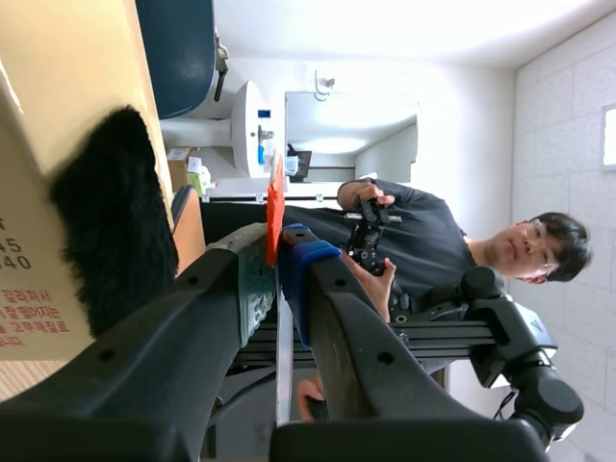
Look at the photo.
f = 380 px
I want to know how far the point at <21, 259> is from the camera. 126 mm or so.
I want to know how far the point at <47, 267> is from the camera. 128 mm or so.
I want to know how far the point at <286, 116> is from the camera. 2604 mm or so.
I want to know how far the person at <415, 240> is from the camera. 1043 mm or so.
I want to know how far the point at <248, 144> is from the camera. 2226 mm or so.
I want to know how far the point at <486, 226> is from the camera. 2588 mm or so.
